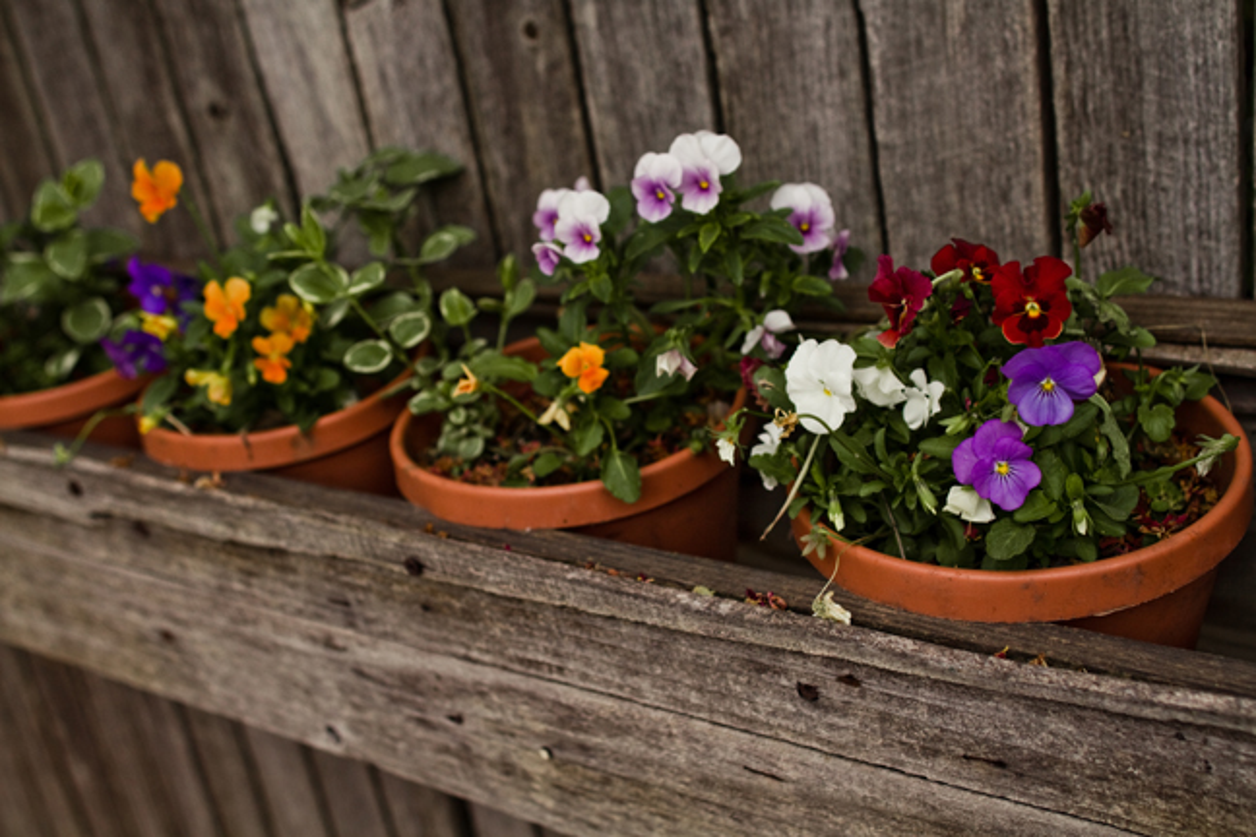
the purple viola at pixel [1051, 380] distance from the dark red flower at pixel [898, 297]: 0.08 meters
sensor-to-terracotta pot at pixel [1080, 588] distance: 0.59 meters
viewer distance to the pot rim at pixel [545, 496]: 0.73 meters
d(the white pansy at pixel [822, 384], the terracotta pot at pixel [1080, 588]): 0.15 meters
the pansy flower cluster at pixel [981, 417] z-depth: 0.62 meters
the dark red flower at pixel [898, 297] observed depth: 0.61 meters
